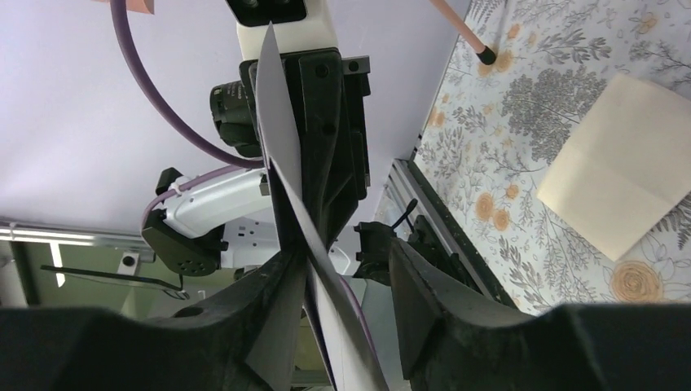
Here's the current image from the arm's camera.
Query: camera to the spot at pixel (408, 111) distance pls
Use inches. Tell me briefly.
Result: Approximately 30.2 in.
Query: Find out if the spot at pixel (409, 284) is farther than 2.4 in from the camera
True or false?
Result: true
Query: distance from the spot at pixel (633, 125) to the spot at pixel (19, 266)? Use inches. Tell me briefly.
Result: About 129.1 in, straight-line.
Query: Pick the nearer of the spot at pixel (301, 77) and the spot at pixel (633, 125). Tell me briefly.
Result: Closer: the spot at pixel (301, 77)
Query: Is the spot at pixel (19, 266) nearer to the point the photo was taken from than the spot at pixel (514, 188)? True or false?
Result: false
